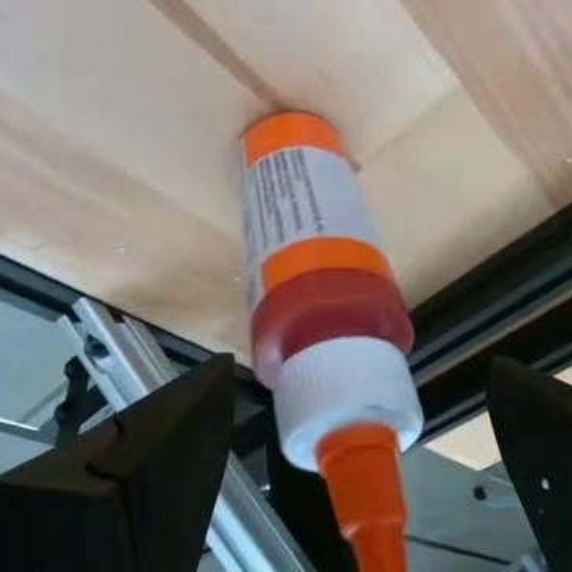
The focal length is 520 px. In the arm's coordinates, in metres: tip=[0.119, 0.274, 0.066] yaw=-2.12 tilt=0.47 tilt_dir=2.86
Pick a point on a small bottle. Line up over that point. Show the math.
Small bottle: at (331, 320)
Going straight down, the gripper lands at: (365, 376)
Error right in the picture ≈ -0.007 m
Error up in the picture ≈ 0.013 m
Picture right, in the arm's axes = (cos(yaw), sin(yaw)) = (cos(-2.12), sin(-2.12)) = (-0.522, -0.853)
Picture up, in the arm's axes = (-sin(yaw), cos(yaw)) = (0.853, -0.522)
Move = error right * picture right + error up * picture up = -0.007 * (-0.522, -0.853) + 0.013 * (0.853, -0.522) = (0.015, -0.001) m
Goal = tip + move = (0.119, 0.274) + (0.015, -0.001) = (0.134, 0.273) m
Length of the move = sqrt(0.015^2 + (-0.001)^2) = 0.015 m
Lined up before the move (within 0.02 m)? 0.015 < 0.02, so yes
